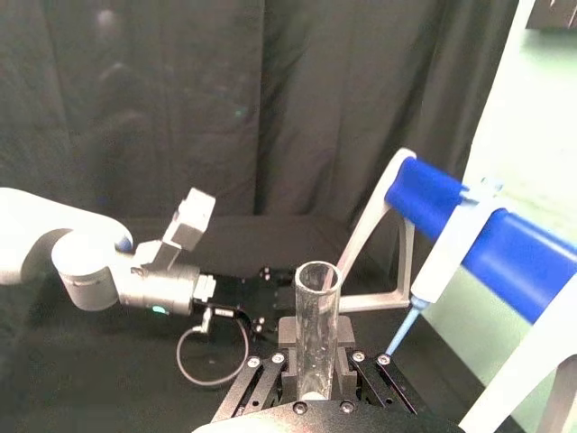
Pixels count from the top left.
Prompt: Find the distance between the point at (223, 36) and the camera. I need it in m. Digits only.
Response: 0.662

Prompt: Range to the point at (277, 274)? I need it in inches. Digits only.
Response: 17.8

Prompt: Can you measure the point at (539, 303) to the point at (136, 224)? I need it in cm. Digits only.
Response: 72.8

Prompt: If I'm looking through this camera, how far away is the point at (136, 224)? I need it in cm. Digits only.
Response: 77.5

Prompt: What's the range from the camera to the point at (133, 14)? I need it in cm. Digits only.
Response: 62.0

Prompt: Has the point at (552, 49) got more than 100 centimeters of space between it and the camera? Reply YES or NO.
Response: NO

